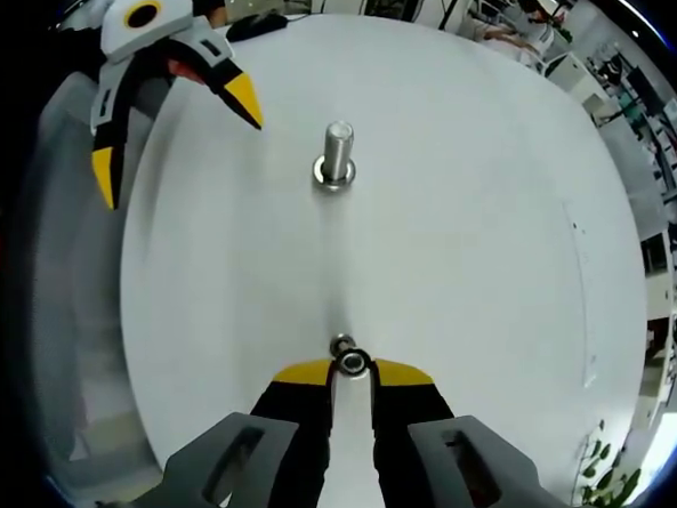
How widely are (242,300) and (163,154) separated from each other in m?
0.198

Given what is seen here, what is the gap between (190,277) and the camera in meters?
0.184

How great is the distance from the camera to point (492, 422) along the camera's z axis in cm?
17.2

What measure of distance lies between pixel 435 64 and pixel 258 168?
33.9 cm

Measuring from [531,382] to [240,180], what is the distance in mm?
385

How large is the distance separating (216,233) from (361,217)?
129mm

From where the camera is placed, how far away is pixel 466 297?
201mm

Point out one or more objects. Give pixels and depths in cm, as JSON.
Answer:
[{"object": "large bolt", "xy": [337, 156], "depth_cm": 16.5}, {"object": "small washer", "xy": [351, 362], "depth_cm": 12.5}]

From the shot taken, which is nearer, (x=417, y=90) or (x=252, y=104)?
(x=252, y=104)

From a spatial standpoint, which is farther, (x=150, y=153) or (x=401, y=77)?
(x=401, y=77)

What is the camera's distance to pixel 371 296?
194 mm

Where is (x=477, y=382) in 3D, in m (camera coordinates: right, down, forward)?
(0.134, 0.125, 0.182)

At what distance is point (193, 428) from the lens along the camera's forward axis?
0.151 metres

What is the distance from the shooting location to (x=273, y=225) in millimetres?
201

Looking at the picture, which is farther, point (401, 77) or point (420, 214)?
point (401, 77)

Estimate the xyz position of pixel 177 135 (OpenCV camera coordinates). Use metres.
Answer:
(-0.192, -0.141, 0.216)

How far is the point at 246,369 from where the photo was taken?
6.76 inches

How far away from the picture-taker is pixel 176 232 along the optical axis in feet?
0.629
